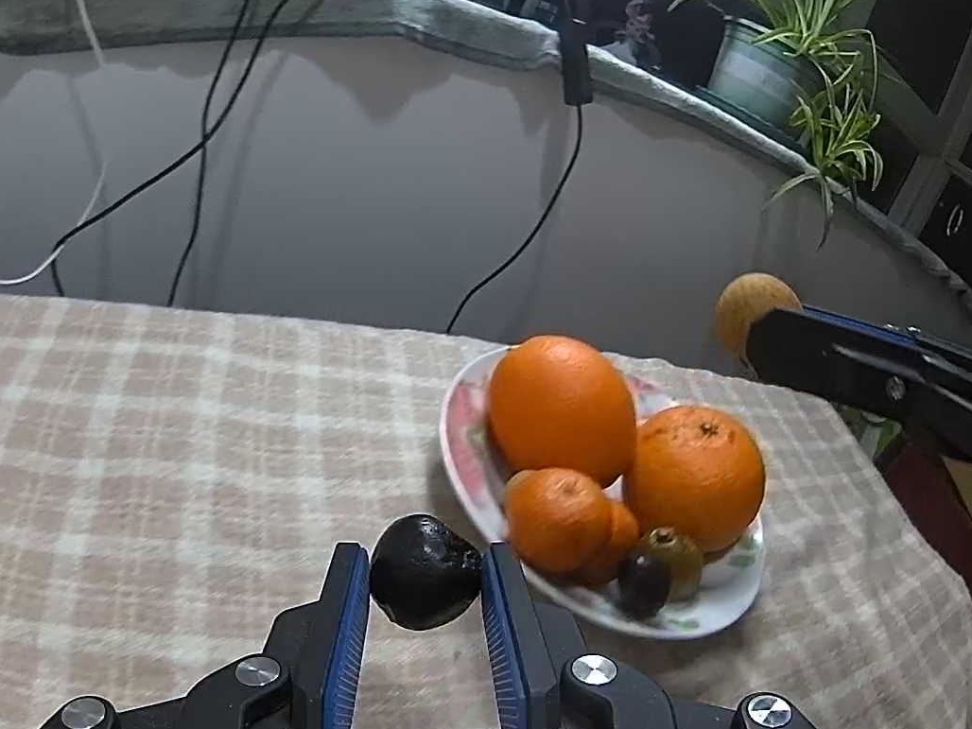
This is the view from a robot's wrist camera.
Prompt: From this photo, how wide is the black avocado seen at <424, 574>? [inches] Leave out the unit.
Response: 1.0

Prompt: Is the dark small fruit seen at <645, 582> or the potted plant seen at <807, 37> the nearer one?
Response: dark small fruit

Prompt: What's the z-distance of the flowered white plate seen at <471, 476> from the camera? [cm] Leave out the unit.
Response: 24.3

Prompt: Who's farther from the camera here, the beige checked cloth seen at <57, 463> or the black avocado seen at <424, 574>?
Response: beige checked cloth

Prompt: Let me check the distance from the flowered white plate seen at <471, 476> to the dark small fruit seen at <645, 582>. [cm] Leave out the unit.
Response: 8.5

